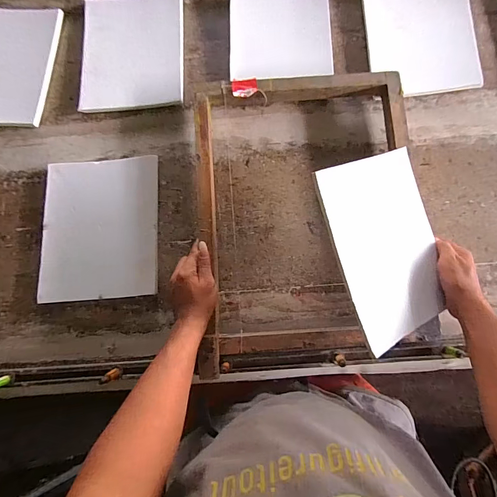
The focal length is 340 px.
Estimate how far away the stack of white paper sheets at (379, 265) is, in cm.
51.2
